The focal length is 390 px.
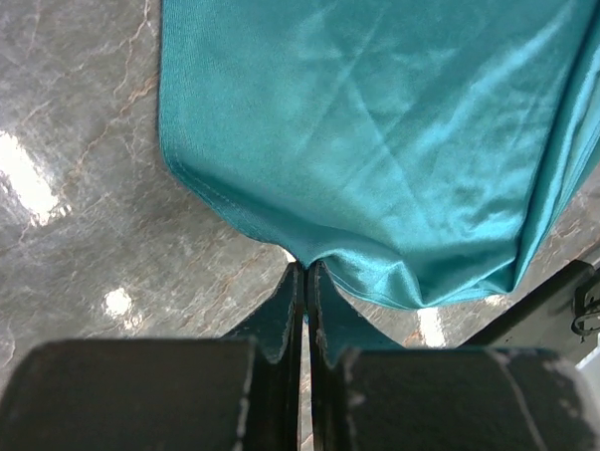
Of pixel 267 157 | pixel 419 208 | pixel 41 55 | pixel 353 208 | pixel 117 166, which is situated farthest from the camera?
pixel 419 208

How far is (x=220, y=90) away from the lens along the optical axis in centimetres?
16.6

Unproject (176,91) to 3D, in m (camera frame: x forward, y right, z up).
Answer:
(0.158, -0.050, 0.054)

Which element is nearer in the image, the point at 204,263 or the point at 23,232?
the point at 23,232

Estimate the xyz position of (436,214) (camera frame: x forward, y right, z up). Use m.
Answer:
(0.243, 0.086, 0.007)

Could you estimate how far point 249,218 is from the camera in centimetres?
18.4

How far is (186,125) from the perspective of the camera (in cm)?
16.4

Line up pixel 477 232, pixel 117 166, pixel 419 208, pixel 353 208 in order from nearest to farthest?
pixel 117 166, pixel 353 208, pixel 419 208, pixel 477 232

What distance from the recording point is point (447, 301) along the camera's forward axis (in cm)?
26.0

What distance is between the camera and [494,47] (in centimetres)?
22.2

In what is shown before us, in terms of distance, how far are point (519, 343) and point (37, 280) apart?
354mm

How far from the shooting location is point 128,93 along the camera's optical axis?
0.15m

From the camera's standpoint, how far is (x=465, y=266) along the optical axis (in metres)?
0.26

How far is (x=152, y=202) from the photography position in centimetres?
16.8

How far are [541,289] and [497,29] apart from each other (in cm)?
22.1

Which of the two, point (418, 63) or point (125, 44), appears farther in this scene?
point (418, 63)

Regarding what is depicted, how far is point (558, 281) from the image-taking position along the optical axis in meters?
0.34

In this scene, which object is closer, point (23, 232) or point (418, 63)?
point (23, 232)

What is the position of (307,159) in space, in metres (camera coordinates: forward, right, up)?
(0.195, 0.004, 0.033)

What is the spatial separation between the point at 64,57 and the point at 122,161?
41mm

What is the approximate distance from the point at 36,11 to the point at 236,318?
0.15 metres

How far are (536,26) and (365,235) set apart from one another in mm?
167

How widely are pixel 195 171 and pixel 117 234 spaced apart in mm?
42
